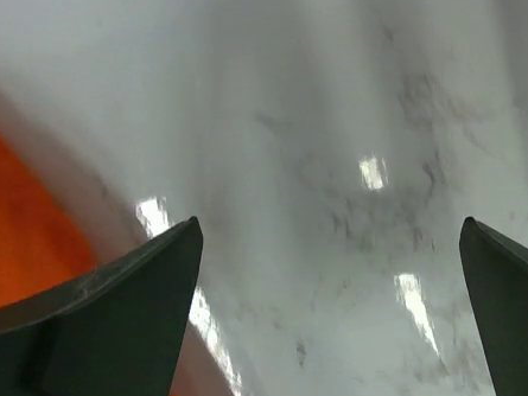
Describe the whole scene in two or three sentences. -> A glossy, pale surface with faint grey marbling fills most of the view and reflects several bright lights. A plain orange area shows at the left edge. Two dark gripper fingers reach in from the lower left and lower right, with nothing held between them.
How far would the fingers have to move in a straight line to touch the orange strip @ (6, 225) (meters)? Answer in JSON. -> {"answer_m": 0.104}
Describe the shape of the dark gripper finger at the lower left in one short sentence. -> It is a broad, flat-sided wedge that ends in a blunt, rounded tip.
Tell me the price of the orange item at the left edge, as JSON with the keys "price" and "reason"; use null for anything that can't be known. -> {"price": null, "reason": "The photo shows no price tag or label, so the price can't be told from it."}
